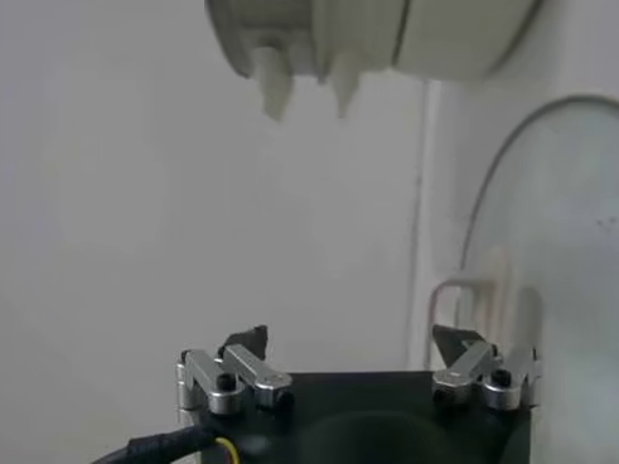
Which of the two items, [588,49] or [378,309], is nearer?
[588,49]

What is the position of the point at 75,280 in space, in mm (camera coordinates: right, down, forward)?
(-395, 82, 713)

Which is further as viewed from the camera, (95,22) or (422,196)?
(95,22)

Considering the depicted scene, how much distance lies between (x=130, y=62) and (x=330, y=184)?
1.223ft

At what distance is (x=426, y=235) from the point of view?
22.20 inches

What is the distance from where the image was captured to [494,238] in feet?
1.035

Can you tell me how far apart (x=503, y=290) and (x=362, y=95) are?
442mm

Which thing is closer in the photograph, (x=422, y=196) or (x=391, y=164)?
(x=422, y=196)

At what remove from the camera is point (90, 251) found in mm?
706

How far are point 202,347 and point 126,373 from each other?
14.3 cm

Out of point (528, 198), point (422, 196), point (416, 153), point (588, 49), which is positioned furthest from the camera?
point (416, 153)

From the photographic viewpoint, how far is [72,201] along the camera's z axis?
27.57 inches

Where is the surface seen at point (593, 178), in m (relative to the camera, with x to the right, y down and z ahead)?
(0.142, -0.027, 0.201)

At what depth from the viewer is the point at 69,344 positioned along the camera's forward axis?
28.50 inches

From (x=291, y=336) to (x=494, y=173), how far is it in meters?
0.461

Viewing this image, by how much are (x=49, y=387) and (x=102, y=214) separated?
32.1 centimetres

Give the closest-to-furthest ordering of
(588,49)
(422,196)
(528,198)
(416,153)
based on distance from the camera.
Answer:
(588,49) → (528,198) → (422,196) → (416,153)

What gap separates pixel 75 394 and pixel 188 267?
307 millimetres

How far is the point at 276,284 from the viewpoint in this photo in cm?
68.6

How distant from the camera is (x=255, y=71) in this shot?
0.315 m

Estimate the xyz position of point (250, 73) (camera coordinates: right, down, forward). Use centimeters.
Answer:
(-4.8, -12.9, 34.3)

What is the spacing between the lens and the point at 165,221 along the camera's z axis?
2.269 ft

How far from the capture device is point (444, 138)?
19.41 inches
